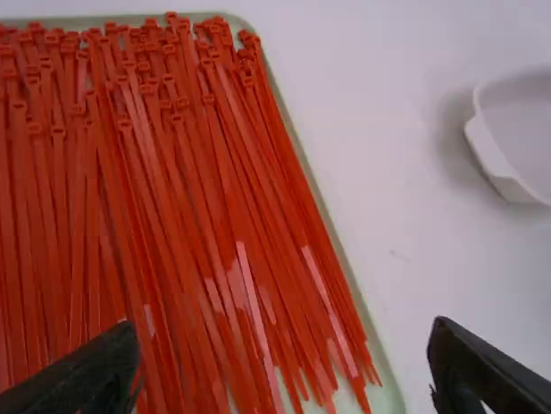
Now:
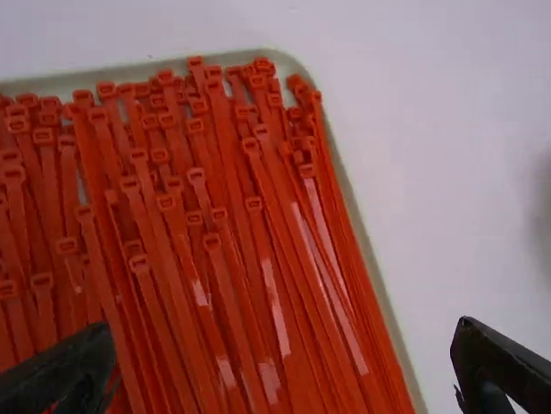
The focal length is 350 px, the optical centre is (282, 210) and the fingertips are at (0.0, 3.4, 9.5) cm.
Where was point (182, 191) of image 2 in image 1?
[158, 87]
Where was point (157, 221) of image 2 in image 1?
[140, 102]
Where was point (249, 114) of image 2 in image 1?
[207, 47]
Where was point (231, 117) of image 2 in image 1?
[195, 48]
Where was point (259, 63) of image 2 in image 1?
[216, 20]
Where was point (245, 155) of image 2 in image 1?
[203, 69]
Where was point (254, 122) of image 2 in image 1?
[211, 51]
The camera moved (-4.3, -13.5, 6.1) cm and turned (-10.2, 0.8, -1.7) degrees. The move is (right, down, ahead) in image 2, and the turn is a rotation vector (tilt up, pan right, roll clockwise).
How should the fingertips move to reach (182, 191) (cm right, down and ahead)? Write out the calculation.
Match in image 1: (158, 87)
Lens distortion: small
With the camera's turn undone = (158, 87) rotated by (10.2, -0.8, 1.7) degrees = (147, 6)
Parallax in y = 6 − 191 = -185 px
Pixels from centre = 6 − 210 = -204 px
Depth = (focal length × move down − pixels from centre × move ahead) / parallax = (350 × (-13.5) − (-204) × 6.1) / (-185) = (-4725 − (-1244.4)) / (-185) = -3480.6 / (-185) = 18.8 cm
Right of the camera = (x − centre x) × depth / focal length = (182 − 282) × 18.8 / 350 = -5.4 cm
Down from the camera = (y − centre y) × depth / focal length = (191 − 210) × 18.8 / 350 = -1.0 cm
Offset = (right, down, depth) − fingertips = (-5.4, -1.0, 18.8) − (0.0, 3.4, 9.5) = (-5.4, -4.4, 9.3) cm
If I closed now, would that point be between the fingertips? no
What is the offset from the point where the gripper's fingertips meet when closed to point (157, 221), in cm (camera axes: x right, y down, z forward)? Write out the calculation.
Match in image 1: (140, 102)
Lens distortion: small
With the camera's turn undone = (140, 102) rotated by (10.2, -0.8, 1.7) degrees = (128, 23)
Parallax in y = 23 − 221 = -198 px
Pixels from centre = 23 − 210 = -187 px
Depth = (focal length × move down − pixels from centre × move ahead) / parallax = (350 × (-13.5) − (-187) × 6.1) / (-198) = (-4725 − (-1140.7)) / (-198) = -3584.3 / (-198) = 18.1 cm
Right of the camera = (x − centre x) × depth / focal length = (157 − 282) × 18.1 / 350 = -6.5 cm
Down from the camera = (y − centre y) × depth / focal length = (221 − 210) × 18.1 / 350 = 0.6 cm
Offset = (right, down, depth) − fingertips = (-6.5, 0.6, 18.1) − (0.0, 3.4, 9.5) = (-6.5, -2.8, 8.6) cm
If I closed now, would that point be between the fingertips? no
